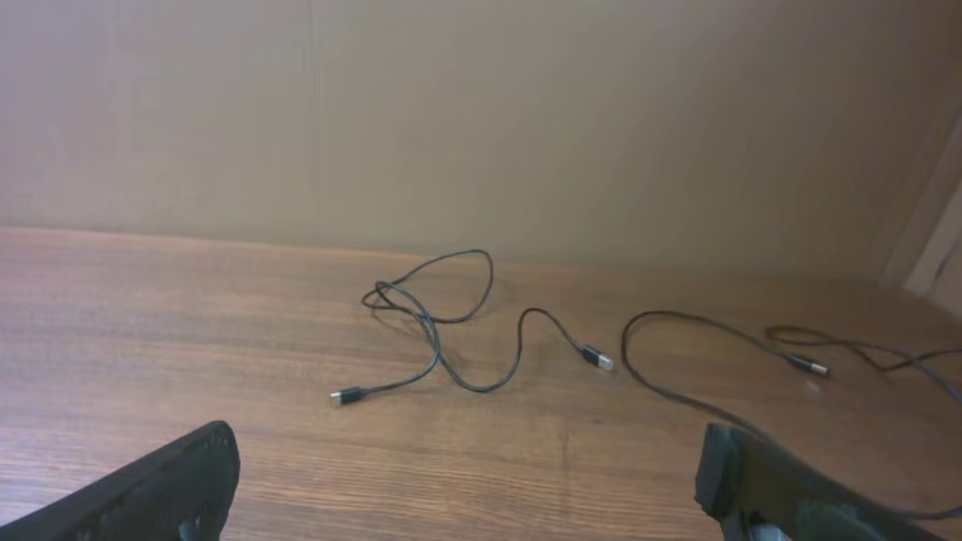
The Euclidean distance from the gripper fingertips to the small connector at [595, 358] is thirty-six centimetres.
